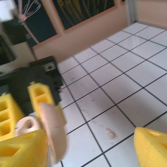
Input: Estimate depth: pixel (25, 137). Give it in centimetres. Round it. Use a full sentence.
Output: From where the picture was taken, pixel (25, 137) is about 8 cm away.
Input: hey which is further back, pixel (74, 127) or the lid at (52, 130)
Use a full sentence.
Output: Of pixel (74, 127) and the lid at (52, 130), the more distant from the viewpoint is pixel (74, 127).
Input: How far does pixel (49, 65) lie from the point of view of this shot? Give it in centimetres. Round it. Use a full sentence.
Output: The distance from the camera to pixel (49, 65) is 18 cm.
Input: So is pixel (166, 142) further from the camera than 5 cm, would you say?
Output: yes
